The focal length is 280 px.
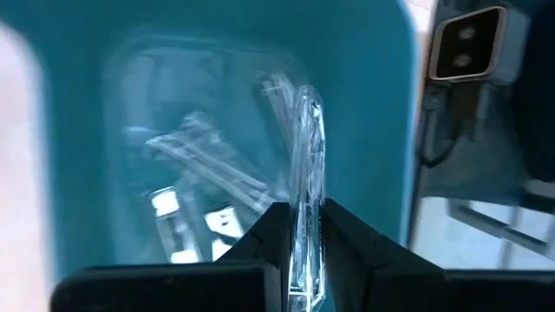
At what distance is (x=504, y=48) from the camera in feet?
0.559

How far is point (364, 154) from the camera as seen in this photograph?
0.143 meters

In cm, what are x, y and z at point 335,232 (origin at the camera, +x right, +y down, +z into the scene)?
(1.6, 2.2, 8.3)

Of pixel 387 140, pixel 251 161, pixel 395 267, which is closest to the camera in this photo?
pixel 395 267

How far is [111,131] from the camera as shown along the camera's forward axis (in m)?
0.147

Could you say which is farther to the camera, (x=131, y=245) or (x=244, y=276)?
(x=131, y=245)

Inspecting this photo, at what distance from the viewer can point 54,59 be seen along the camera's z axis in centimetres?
10.2

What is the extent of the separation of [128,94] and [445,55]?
210 millimetres

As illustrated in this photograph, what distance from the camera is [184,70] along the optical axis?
157 millimetres

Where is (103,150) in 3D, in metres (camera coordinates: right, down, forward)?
(-0.091, -0.004, 0.144)

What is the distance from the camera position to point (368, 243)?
0.069 metres

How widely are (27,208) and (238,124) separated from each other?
0.117 metres

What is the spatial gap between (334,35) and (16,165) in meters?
0.171

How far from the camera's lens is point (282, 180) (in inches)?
7.17

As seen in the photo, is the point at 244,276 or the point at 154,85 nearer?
the point at 244,276

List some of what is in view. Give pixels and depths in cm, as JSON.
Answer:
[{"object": "teal tray", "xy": [381, 130], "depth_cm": 13.3}]

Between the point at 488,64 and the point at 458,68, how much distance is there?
1.9 centimetres

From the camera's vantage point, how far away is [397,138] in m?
0.124
